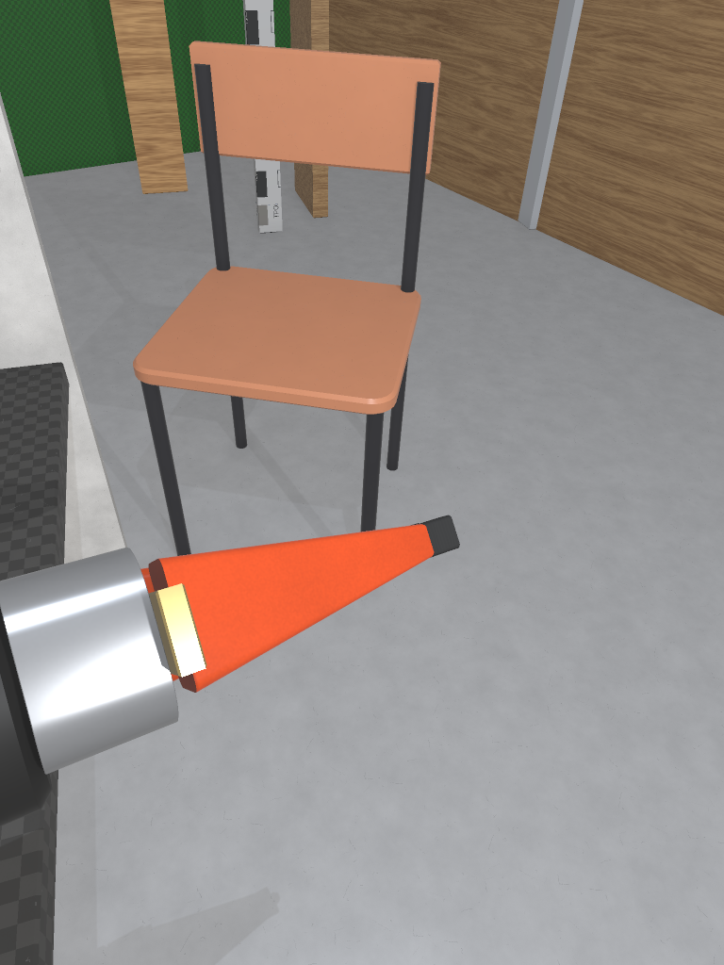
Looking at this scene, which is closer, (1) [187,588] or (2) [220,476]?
(1) [187,588]

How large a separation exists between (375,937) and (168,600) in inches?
38.02

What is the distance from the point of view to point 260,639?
166mm

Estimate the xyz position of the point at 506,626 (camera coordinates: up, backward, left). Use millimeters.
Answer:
(-276, -1296, -278)

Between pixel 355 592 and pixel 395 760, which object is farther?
pixel 395 760

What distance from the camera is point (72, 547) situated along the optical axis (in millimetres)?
892

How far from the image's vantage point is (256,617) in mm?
166

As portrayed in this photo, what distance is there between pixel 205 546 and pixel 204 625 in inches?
51.27

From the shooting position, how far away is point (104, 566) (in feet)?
0.477

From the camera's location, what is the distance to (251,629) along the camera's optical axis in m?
0.165

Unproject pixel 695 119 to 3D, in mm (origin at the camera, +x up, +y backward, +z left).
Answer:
(1163, -2159, -1066)

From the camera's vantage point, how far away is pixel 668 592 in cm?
137.5

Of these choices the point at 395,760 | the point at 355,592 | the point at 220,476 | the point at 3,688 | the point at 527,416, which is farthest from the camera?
the point at 527,416

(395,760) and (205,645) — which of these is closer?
(205,645)

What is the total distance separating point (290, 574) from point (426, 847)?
971mm

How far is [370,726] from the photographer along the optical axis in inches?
44.54

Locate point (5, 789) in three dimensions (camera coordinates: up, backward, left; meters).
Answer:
(-0.062, -0.136, 0.072)

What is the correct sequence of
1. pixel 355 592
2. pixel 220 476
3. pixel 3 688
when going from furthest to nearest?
pixel 220 476
pixel 355 592
pixel 3 688

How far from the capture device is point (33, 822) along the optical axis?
0.372m

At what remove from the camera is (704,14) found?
2.030 m

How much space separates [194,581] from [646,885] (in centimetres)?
107.2

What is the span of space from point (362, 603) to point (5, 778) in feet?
3.952
